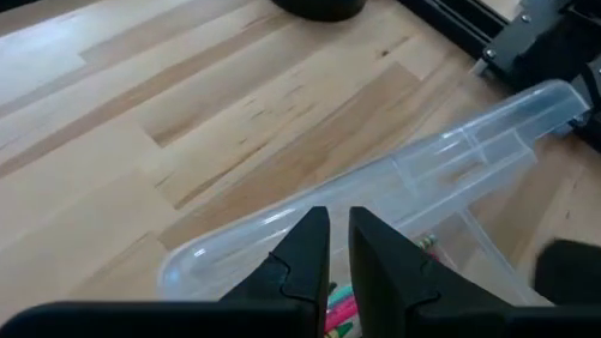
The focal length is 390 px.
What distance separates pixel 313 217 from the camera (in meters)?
0.098

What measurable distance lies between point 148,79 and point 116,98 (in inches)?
1.19

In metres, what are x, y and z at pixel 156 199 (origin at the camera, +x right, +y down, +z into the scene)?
(-0.099, 0.021, 0.268)

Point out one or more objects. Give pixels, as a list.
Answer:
- clear supply box (448,169)

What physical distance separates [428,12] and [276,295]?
0.456m

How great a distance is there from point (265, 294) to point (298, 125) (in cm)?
27.4

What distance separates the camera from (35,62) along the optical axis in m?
0.299

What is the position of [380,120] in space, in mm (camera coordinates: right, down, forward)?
(73, -44, 353)

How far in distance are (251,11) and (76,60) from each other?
167mm

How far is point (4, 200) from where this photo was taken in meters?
0.245

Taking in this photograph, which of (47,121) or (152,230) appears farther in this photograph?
(47,121)

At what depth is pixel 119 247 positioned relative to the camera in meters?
0.247

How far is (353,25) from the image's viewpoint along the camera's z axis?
412 millimetres

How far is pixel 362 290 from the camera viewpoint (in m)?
0.091

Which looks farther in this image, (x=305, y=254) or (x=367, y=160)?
(x=367, y=160)

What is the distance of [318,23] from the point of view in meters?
0.402

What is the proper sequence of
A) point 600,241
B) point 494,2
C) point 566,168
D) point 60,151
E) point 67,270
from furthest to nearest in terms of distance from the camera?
point 494,2
point 566,168
point 600,241
point 60,151
point 67,270

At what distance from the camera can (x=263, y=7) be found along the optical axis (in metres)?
0.393
